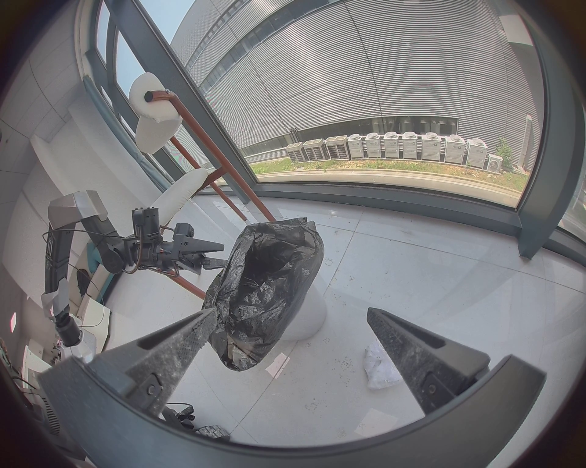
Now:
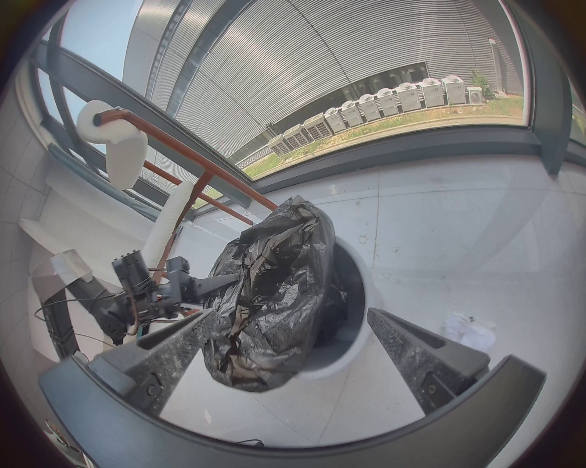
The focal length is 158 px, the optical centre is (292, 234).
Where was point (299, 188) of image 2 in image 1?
[294, 203]
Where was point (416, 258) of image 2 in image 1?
[365, 290]
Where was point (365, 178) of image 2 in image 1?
[350, 213]
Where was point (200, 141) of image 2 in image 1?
[225, 131]
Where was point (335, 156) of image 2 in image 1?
[333, 186]
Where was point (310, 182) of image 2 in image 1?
[305, 201]
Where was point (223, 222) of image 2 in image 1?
[220, 209]
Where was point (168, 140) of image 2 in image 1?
[200, 131]
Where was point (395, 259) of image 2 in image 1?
[348, 285]
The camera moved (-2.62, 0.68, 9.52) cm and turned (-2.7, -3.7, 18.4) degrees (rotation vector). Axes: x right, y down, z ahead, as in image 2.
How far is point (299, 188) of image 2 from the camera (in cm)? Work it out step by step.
Same point in image 1: (294, 203)
Lens distortion: small
Without the rotation = (294, 203) rotated by (2.7, 3.7, -18.4) degrees = (293, 195)
Disparity in y = 195 - 188 = 7 px, too small to triangulate
Estimated depth ≈ 74.2 cm
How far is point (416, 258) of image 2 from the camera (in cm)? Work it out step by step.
Same point in image 1: (365, 290)
Lens distortion: too large to triangulate
Estimated depth ≈ 33.2 cm
